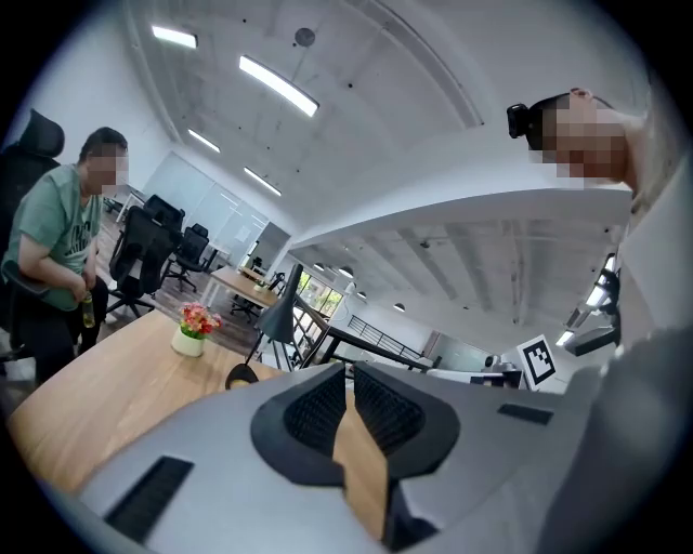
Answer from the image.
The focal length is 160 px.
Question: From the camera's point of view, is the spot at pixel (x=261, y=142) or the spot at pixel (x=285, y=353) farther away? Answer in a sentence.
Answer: In this photo, of the spot at pixel (x=285, y=353) and the spot at pixel (x=261, y=142), the more distant one is the spot at pixel (x=261, y=142).

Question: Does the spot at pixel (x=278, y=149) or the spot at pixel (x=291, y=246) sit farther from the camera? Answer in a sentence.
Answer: For the spot at pixel (x=278, y=149) versus the spot at pixel (x=291, y=246), the deeper object is the spot at pixel (x=291, y=246).

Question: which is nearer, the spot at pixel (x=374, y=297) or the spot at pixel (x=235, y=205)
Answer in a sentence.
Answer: Checking the spot at pixel (x=374, y=297) against the spot at pixel (x=235, y=205), the one with less depth is the spot at pixel (x=235, y=205).

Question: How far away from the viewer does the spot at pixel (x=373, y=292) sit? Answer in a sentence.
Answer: The camera sees the spot at pixel (x=373, y=292) at a depth of 23.3 feet.

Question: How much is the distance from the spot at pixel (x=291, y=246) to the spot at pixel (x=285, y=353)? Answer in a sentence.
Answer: In the real scene, the spot at pixel (x=291, y=246) and the spot at pixel (x=285, y=353) are separated by 13.7 feet, point to point.

